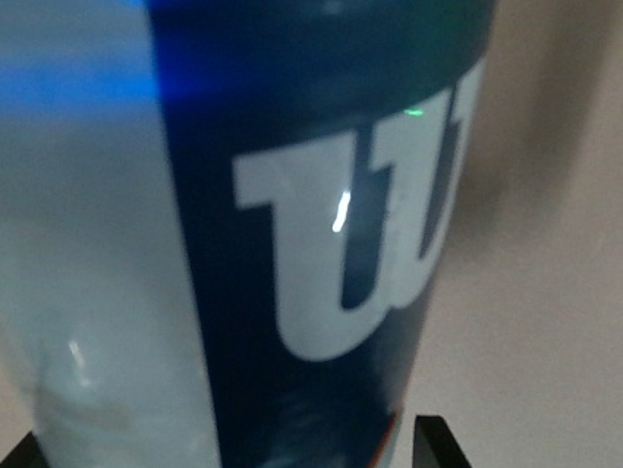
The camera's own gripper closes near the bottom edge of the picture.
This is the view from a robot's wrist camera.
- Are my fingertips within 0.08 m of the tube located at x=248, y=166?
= no
